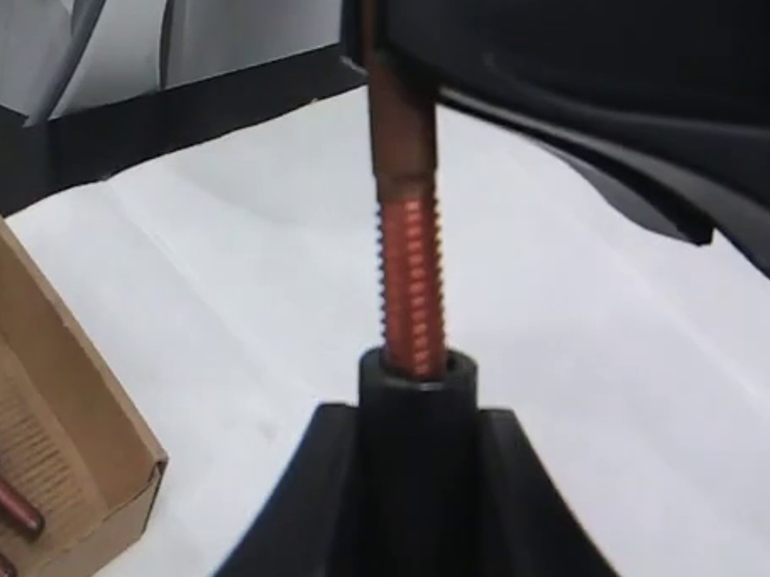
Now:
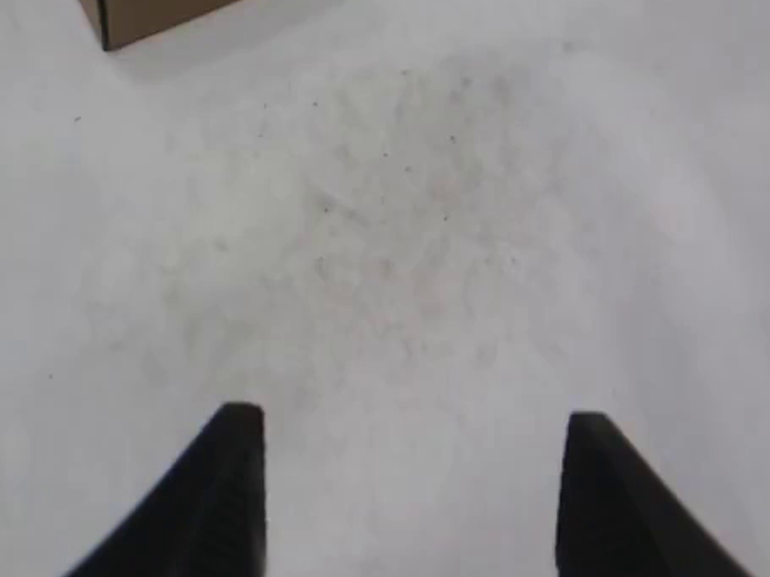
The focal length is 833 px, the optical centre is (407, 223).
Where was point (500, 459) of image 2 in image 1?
out of view
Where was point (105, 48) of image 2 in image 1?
out of view
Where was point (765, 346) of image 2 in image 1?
out of view
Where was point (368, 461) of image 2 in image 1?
out of view
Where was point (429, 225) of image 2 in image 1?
out of view
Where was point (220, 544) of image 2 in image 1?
on the gripper
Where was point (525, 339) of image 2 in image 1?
out of view
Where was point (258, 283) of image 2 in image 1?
out of view
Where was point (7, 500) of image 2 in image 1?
out of view
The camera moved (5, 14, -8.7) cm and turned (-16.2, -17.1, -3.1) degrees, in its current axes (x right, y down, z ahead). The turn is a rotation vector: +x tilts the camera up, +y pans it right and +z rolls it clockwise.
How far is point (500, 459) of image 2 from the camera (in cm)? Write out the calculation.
In image 1: out of view, so can't triangulate
Depth by eye: about 35.2 cm
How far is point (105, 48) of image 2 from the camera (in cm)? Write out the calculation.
In image 1: out of view, so can't triangulate
Depth by eye: about 42.8 cm
